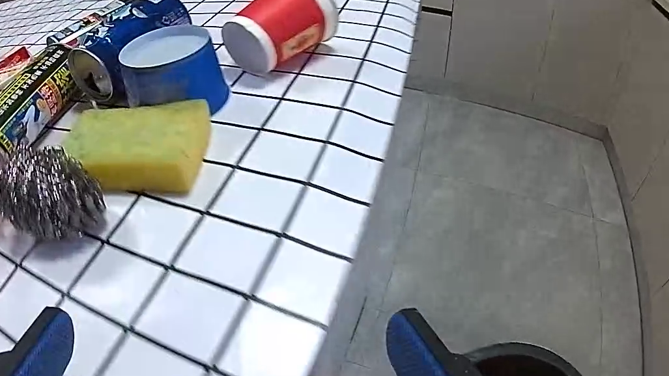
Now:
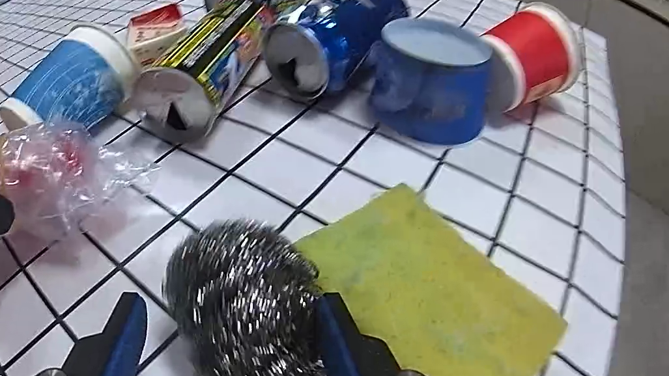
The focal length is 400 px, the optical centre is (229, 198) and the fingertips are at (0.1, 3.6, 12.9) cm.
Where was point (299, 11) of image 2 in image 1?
[86, 37]
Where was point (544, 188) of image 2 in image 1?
[296, 119]
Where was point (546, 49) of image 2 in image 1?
[295, 13]
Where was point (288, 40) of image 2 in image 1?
[83, 60]
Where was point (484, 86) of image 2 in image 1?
[218, 63]
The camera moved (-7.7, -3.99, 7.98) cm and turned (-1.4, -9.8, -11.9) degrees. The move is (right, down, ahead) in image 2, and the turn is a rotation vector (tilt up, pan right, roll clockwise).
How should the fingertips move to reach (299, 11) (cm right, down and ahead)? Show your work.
In image 1: (86, 37)
Lens distortion: too large to triangulate
Depth by eye ≈ 21.9 cm
Right of the camera ≈ 4.2 cm
Down from the camera ≈ -11.3 cm
Offset = (right, down, depth) − fingertips = (4.2, -11.3, 21.9) − (0.1, 3.6, 12.9) = (4.1, -14.9, 9.0) cm
Between the fingers? no
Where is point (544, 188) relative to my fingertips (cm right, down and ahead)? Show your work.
In image 1: (296, 119)
Lens distortion: too large to triangulate
Depth by eye ≈ 17.4 cm
Right of the camera ≈ 17.8 cm
Down from the camera ≈ -0.5 cm
Offset = (right, down, depth) − fingertips = (17.8, -0.5, 17.4) − (0.1, 3.6, 12.9) = (17.7, -4.1, 4.5) cm
Between the fingers? no
